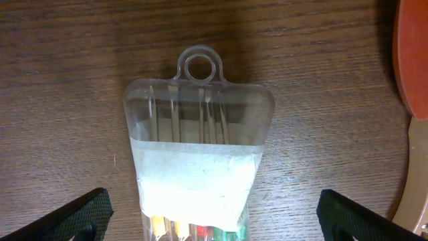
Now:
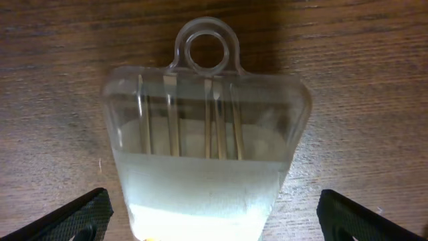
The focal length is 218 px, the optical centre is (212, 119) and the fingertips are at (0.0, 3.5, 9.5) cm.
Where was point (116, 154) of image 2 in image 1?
[133, 143]
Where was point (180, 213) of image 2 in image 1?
[181, 187]
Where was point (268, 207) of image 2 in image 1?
[248, 182]
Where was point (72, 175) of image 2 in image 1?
[91, 169]
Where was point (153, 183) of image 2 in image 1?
[161, 164]
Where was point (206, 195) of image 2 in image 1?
[201, 172]
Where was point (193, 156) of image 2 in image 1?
[191, 142]
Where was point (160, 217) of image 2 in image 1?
[165, 193]
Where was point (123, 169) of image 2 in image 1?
[138, 154]
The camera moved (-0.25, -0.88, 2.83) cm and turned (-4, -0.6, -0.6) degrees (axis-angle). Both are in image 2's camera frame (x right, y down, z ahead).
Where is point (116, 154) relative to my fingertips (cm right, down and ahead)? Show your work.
In image 1: (133, 143)
Lens distortion: small
Corrected for the turn = (133, 143) rotated by (4, 0.6, 0.6) degrees = (136, 127)
Parallax in y = 127 - 154 = -27 px
Pixels from centre = 127 - 119 = 8 px
Depth = (focal length * move down - pixels from centre * move ahead) / parallax = (218 * (-0.88) - 8 * 2.83) / (-27) = (-191.84 - 22.64) / (-27) = -214.48 / (-27) = 7.9 cm
Right of the camera = (x - centre x) * depth / focal length = (116 - 212) * 7.9 / 218 = -3.5 cm
Down from the camera = (y - centre y) * depth / focal length = (154 - 119) * 7.9 / 218 = 1.3 cm
From the fingertips = (right, down, depth) - fingertips = (-3.5, 1.3, 7.9) - (0.0, 3.5, 9.5) = (-3.5, -2.2, -1.6) cm
Between the fingers? no
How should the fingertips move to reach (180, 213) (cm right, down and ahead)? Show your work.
In image 1: (181, 187)
Lens distortion: small
Corrected for the turn = (181, 187) rotated by (4, 0.6, 0.6) degrees = (183, 170)
Parallax in y = 170 - 213 = -43 px
Pixels from centre = 170 - 119 = 51 px
Depth = (focal length * move down - pixels from centre * move ahead) / parallax = (218 * (-0.88) - 51 * 2.83) / (-43) = (-191.84 - 144.33) / (-43) = -336.17 / (-43) = 7.8 cm
Right of the camera = (x - centre x) * depth / focal length = (180 - 212) * 7.8 / 218 = -1.1 cm
Down from the camera = (y - centre y) * depth / focal length = (213 - 119) * 7.8 / 218 = 3.4 cm
From the fingertips = (right, down, depth) - fingertips = (-1.1, 3.4, 7.8) - (0.0, 3.5, 9.5) = (-1.1, -0.1, -1.7) cm
Between the fingers? yes
